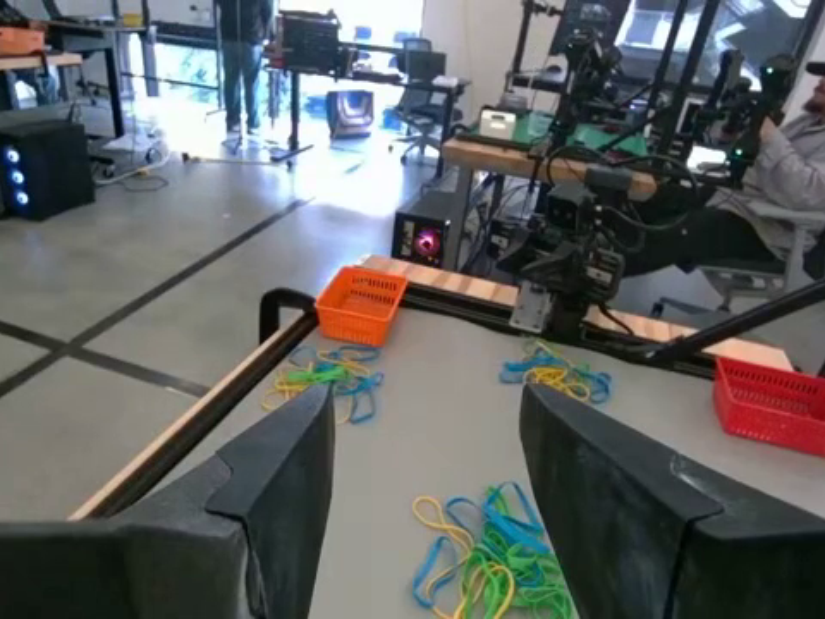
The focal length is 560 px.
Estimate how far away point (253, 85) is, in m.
4.465
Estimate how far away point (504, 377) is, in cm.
77.7
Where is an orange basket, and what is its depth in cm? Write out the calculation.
Location: (361, 298)
Endpoints: (321, 297), (395, 313)
Size in the image = √((395 - 321)² + (313 - 297)²) = 76 px
Actual size ≈ 12.2 cm
Depth = focal length · actual size / size in the image = 560 · 12.2 / 76 = 89.9 cm
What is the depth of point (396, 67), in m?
3.957
